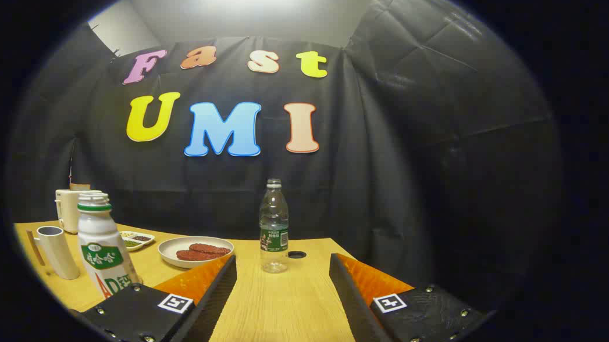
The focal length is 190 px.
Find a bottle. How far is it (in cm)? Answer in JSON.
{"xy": [273, 211], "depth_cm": 37.5}
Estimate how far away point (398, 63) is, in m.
0.587
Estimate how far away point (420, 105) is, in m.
0.558
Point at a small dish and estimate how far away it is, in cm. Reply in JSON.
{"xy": [177, 244], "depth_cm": 42.5}
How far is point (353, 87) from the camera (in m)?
0.832
